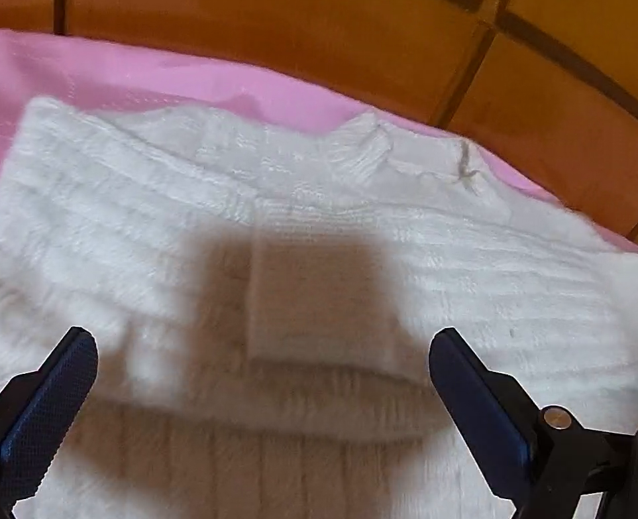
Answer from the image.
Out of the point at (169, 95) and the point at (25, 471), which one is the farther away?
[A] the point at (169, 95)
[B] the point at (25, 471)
[A]
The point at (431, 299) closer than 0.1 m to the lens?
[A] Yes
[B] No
[B]
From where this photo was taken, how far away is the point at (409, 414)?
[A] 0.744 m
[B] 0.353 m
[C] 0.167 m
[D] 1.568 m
[C]
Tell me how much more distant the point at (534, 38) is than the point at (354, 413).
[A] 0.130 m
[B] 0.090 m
[A]
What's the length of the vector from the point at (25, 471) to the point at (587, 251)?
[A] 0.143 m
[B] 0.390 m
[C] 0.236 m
[B]
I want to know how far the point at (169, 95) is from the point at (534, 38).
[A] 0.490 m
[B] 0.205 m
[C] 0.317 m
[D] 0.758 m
[C]
